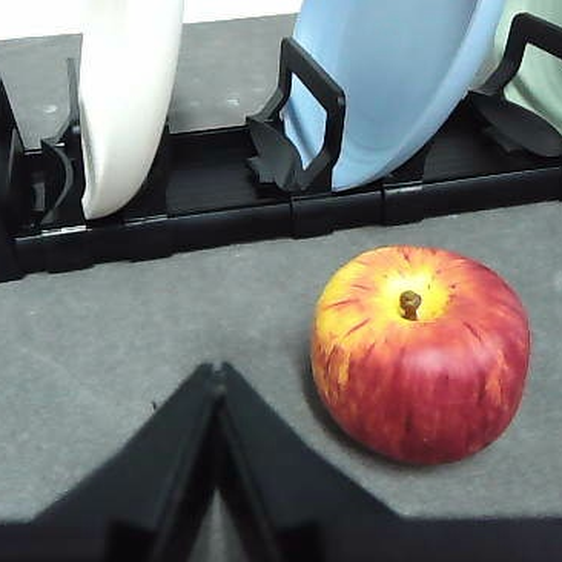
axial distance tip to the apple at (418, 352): 88 millimetres
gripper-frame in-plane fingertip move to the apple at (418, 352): 63 millimetres to the right / 37 millimetres down
